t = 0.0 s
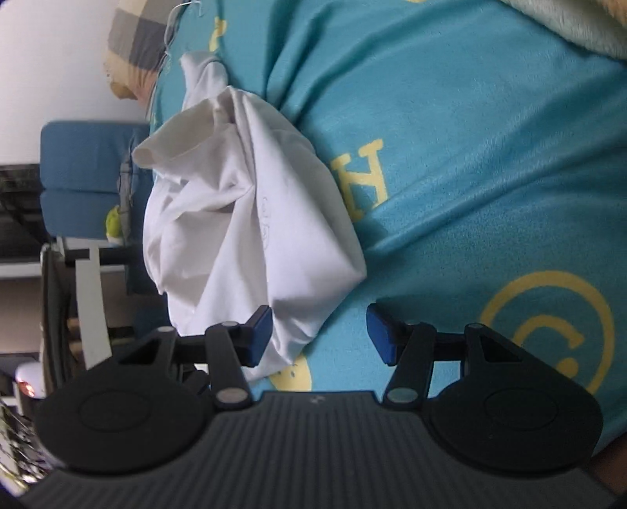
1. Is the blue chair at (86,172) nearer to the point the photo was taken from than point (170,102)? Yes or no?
No.
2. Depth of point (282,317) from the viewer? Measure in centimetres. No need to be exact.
16
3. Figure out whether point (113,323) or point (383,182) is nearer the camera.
point (383,182)
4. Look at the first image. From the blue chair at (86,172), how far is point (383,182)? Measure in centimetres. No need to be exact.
154
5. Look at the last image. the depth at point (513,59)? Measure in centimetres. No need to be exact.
11
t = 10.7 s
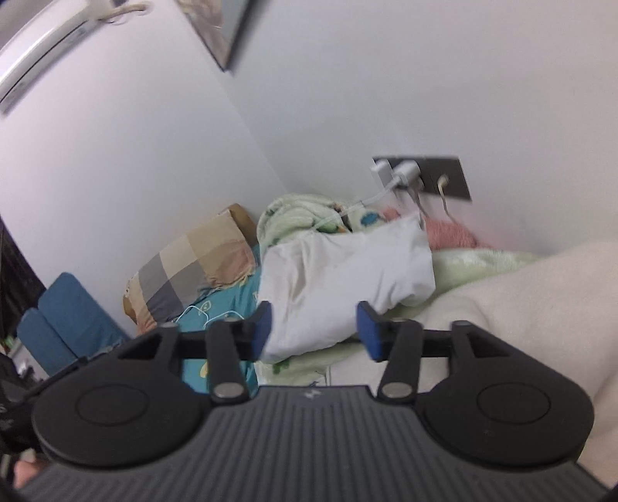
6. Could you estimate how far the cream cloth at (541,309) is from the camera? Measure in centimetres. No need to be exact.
17
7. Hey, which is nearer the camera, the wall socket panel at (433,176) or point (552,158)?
point (552,158)
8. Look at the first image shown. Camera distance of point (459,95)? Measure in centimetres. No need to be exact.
13
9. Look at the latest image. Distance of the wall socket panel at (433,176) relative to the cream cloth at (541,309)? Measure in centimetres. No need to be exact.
39
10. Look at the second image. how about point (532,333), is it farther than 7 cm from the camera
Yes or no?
Yes.
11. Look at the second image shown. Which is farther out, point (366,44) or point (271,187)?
point (271,187)
